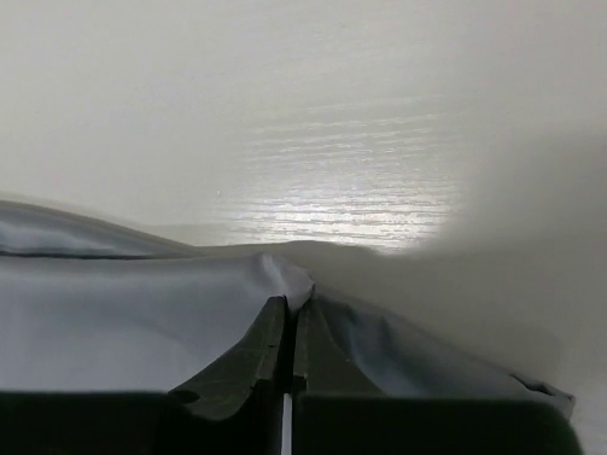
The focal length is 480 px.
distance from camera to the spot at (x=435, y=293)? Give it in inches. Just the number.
5.5
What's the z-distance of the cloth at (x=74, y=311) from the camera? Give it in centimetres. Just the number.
20.7
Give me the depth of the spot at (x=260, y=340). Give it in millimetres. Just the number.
103
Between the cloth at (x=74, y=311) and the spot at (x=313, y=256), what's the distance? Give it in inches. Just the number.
4.6
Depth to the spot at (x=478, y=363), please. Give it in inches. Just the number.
5.4
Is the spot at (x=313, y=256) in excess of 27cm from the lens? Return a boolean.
False
